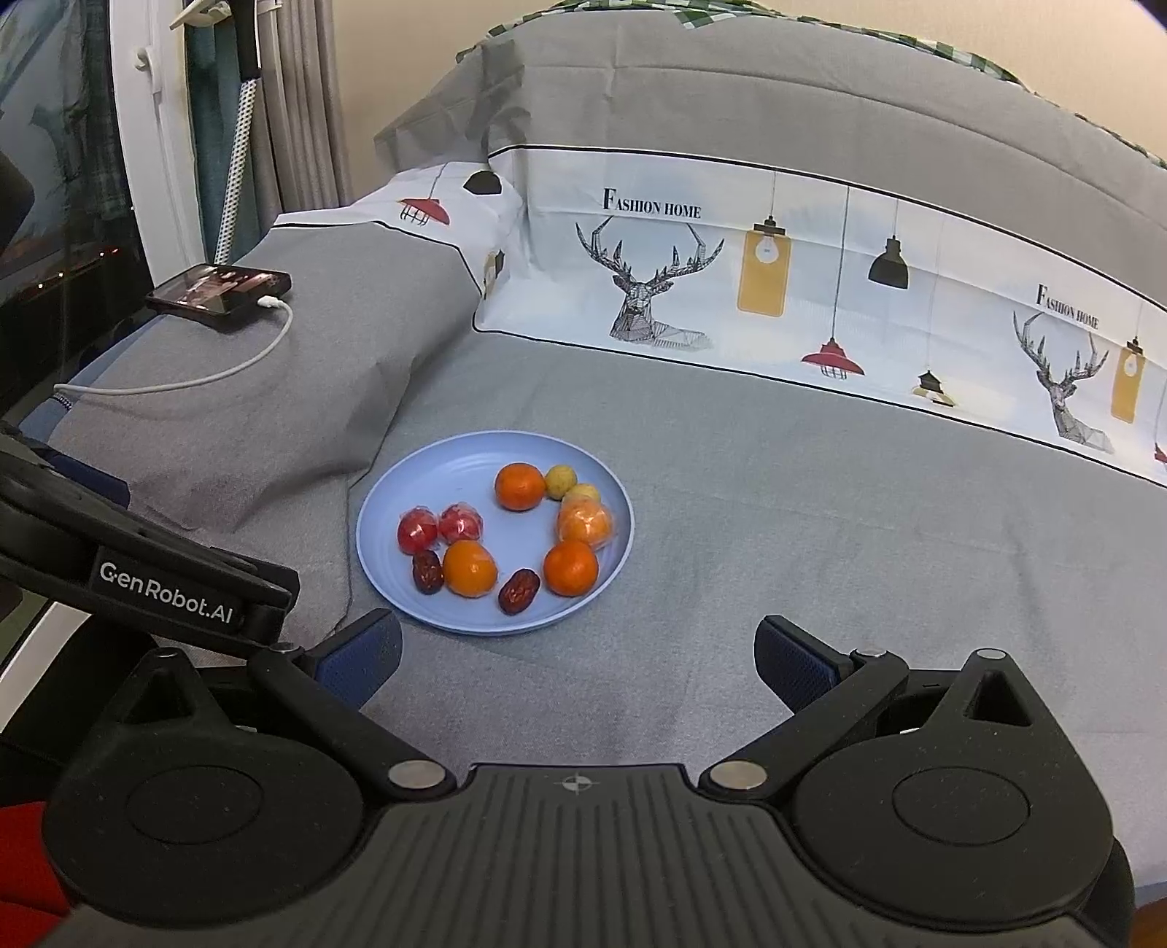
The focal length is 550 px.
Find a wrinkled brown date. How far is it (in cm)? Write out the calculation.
Position in the image: (520, 591)
Edges: (501, 609), (537, 574)
Apparent span = √((537 − 501)² + (609 − 574)²) = 50 px
Real span ≈ 3.2 cm
Depth = focal length × real span / apparent span = 550 × 3.2 / 50 = 35.2 cm
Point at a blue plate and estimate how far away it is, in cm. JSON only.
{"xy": [447, 472], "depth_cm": 44.5}
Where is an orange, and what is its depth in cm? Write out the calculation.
Position in the image: (569, 564)
Edges: (571, 539), (571, 596)
Apparent span = 596 − 539 = 57 px
Real span ≈ 3.7 cm
Depth = focal length × real span / apparent span = 550 × 3.7 / 57 = 35.7 cm
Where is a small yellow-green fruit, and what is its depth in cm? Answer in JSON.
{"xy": [561, 478], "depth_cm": 42.3}
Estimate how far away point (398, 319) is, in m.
0.454
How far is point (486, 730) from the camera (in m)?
0.292
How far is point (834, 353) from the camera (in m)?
0.613
